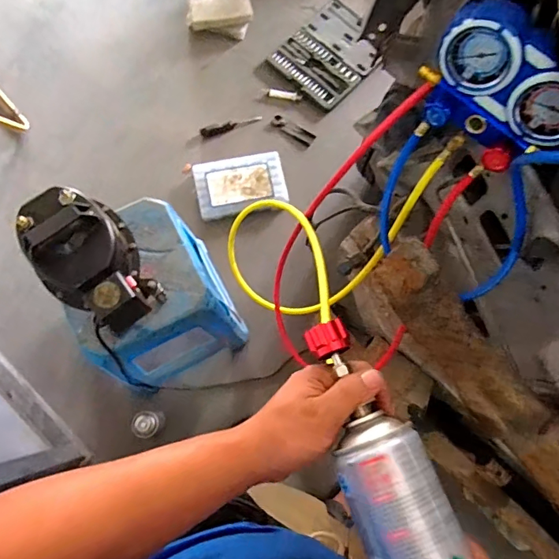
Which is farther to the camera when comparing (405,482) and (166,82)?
(166,82)

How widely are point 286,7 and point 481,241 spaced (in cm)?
141.1

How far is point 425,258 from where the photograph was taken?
0.570 meters

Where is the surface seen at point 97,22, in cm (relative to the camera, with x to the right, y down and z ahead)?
(-65.9, -92.9, 163.6)

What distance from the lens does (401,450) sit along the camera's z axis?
30.2 centimetres

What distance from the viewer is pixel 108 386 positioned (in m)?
1.359

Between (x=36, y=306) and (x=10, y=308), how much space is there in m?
0.072

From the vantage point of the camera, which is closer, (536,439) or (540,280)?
(536,439)

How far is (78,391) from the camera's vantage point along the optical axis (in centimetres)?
132.2

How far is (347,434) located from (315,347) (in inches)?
2.60

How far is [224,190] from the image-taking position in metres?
1.426

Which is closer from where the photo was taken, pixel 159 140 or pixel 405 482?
pixel 405 482

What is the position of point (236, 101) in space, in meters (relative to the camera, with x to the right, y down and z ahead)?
(-0.149, -0.617, 1.570)

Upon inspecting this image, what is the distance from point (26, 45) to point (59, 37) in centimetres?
12.5

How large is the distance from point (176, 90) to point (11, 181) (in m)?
0.607

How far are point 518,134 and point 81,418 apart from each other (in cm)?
131.5

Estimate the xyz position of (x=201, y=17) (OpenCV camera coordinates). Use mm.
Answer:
(-280, -940, 1619)

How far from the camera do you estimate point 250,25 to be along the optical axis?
1.659 metres

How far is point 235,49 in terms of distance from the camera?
64.14 inches

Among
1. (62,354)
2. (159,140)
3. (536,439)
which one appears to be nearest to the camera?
(536,439)

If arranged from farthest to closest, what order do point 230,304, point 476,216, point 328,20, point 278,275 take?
point 328,20
point 230,304
point 278,275
point 476,216

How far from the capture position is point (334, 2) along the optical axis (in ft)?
5.518

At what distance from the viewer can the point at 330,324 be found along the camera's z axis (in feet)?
1.135
